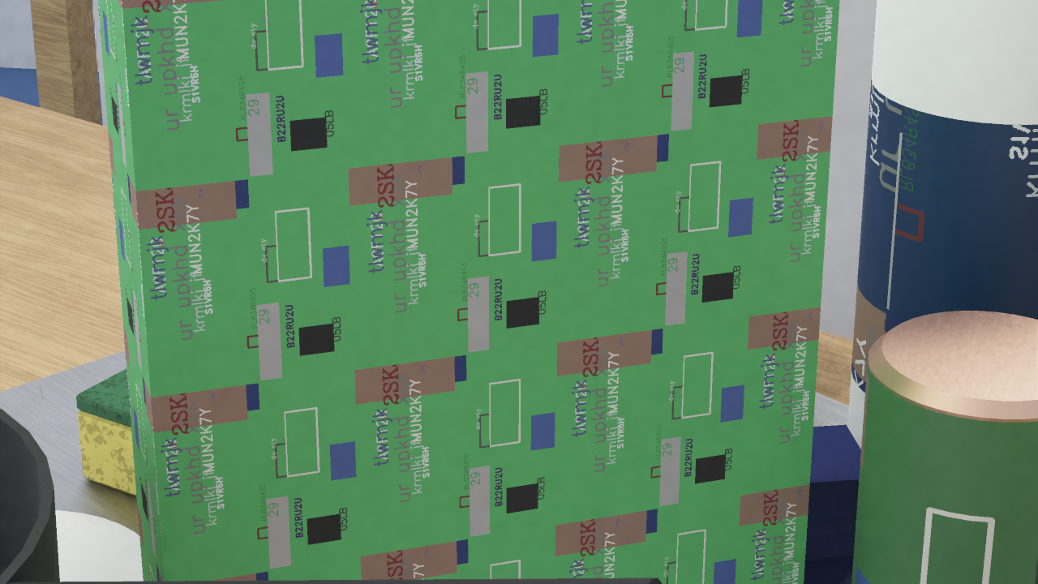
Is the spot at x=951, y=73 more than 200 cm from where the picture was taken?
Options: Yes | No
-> No
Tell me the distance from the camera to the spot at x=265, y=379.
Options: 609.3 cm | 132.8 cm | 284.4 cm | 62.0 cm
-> 62.0 cm
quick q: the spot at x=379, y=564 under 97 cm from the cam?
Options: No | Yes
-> Yes
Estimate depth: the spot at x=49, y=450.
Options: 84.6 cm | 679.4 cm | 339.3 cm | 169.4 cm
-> 84.6 cm
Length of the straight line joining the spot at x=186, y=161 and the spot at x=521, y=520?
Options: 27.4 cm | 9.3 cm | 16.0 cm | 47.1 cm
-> 16.0 cm
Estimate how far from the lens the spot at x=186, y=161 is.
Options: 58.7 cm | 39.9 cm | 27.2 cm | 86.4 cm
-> 58.7 cm
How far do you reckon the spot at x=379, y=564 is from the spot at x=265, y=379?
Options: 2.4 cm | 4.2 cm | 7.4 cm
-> 7.4 cm
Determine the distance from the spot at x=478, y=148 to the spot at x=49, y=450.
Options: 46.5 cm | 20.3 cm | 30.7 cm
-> 30.7 cm
